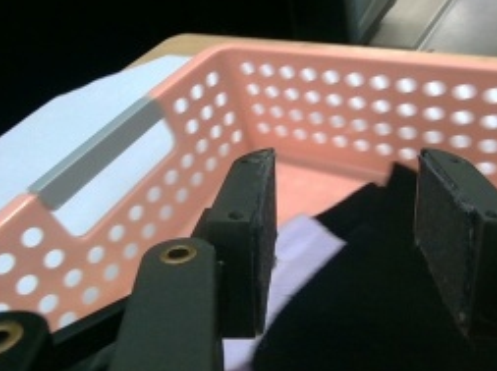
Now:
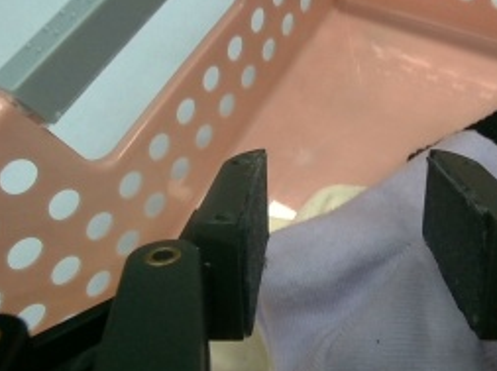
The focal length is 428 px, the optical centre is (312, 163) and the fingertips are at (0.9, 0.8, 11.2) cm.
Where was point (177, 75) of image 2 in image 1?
[132, 190]
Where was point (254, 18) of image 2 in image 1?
[184, 159]
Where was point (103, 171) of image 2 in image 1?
[79, 242]
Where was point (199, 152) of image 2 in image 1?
[144, 241]
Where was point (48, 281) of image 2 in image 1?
[36, 308]
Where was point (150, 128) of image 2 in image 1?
[111, 220]
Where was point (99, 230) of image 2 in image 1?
[72, 281]
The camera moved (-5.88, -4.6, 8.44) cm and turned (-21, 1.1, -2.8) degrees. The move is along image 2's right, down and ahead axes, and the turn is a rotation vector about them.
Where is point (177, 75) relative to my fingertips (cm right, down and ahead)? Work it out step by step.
In image 1: (132, 190)
Lens distortion: small
With the camera's turn undone = (132, 190) rotated by (21, -1.1, 2.8) degrees = (116, 19)
Parallax in x = 116 - 177 = -61 px
Pixels from centre = 116 - 312 = -196 px
Depth = (focal length * move right - pixels from centre * move ahead) / parallax = (428 * (-5.88) - (-196) * 8.44) / (-61) = (-2516.64 - (-1654.24)) / (-61) = -862.4 / (-61) = 14.1 cm
Right of the camera = (x - centre x) * depth / focal length = (177 - 312) * 14.1 / 428 = -4.4 cm
Down from the camera = (y - centre y) * depth / focal length = (75 - 163) * 14.1 / 428 = -2.9 cm
Offset = (right, down, depth) - fingertips = (-4.4, -2.9, 14.1) - (0.9, 0.8, 11.2) = (-5.3, -3.7, 2.9) cm
Between the fingers? no
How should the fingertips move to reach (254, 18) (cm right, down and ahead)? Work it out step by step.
In image 1: (184, 159)
Lens distortion: small
With the camera's turn undone = (184, 159) rotated by (21, -1.1, 2.8) degrees = (169, -14)
Parallax in x = 169 - 254 = -85 px
Pixels from centre = 169 - 312 = -143 px
Depth = (focal length * move right - pixels from centre * move ahead) / parallax = (428 * (-5.88) - (-143) * 8.44) / (-85) = (-2516.64 - (-1206.92)) / (-85) = -1309.72 / (-85) = 15.4 cm
Right of the camera = (x - centre x) * depth / focal length = (254 - 312) * 15.4 / 428 = -2.1 cm
Down from the camera = (y - centre y) * depth / focal length = (18 - 163) * 15.4 / 428 = -5.2 cm
Offset = (right, down, depth) - fingertips = (-2.1, -5.2, 15.4) - (0.9, 0.8, 11.2) = (-3.0, -6.0, 4.2) cm
Between the fingers? no
